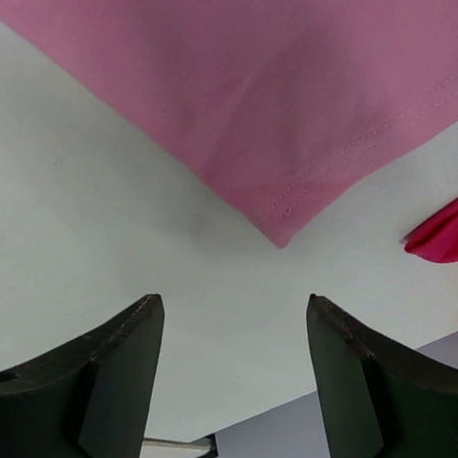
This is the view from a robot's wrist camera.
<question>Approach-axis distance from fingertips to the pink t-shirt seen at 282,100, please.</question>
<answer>0.040 meters</answer>
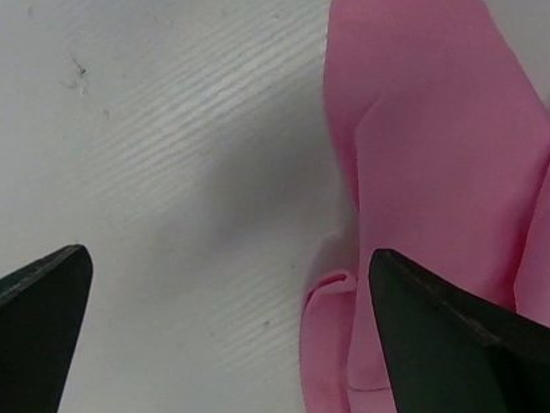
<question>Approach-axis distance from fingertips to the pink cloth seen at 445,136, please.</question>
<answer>0.079 meters</answer>
